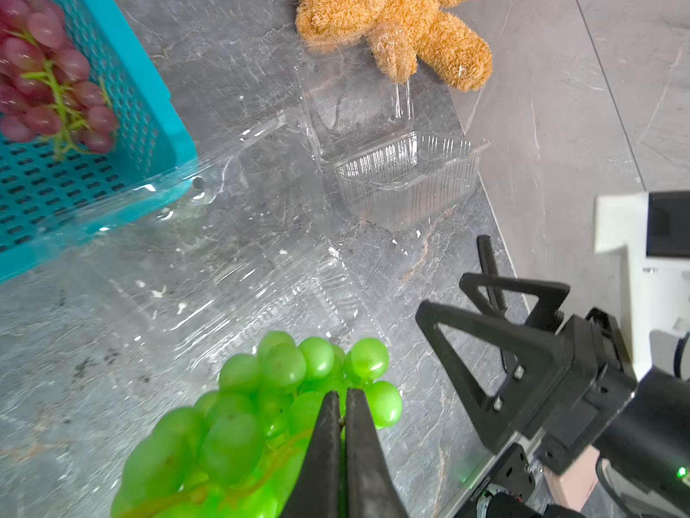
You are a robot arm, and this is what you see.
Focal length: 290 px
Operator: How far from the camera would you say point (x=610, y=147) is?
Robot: ~41.4 centimetres
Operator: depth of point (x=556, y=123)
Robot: ~45.4 centimetres
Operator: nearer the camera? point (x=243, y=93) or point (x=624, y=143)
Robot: point (x=243, y=93)
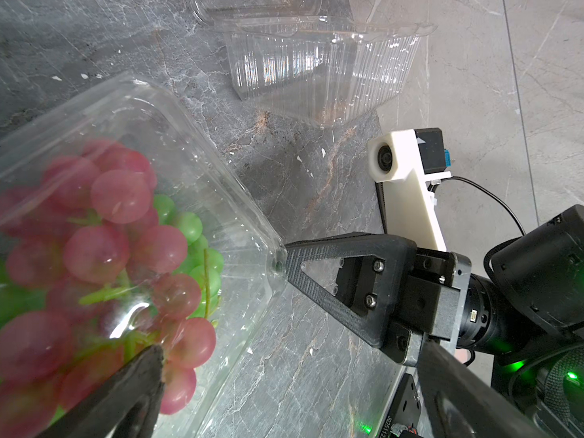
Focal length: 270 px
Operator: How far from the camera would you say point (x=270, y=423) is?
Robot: ~22.3 centimetres
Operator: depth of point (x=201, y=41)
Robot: ~20.7 centimetres
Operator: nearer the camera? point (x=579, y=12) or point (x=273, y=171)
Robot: point (x=273, y=171)
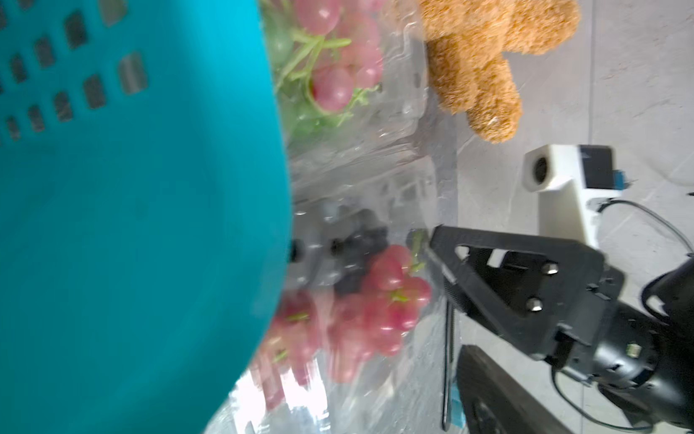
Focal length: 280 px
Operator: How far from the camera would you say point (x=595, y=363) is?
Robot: ~18.5 centimetres
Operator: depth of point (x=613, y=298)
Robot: ~16.1 centimetres
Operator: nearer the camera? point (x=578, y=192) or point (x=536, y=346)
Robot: point (x=536, y=346)
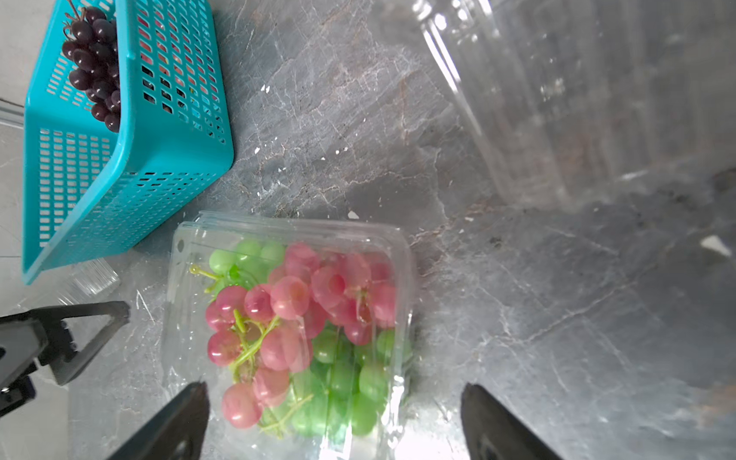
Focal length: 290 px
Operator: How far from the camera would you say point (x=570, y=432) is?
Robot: ~14.1 centimetres
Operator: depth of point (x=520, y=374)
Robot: ~15.2 centimetres
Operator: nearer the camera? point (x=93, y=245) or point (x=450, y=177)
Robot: point (x=450, y=177)
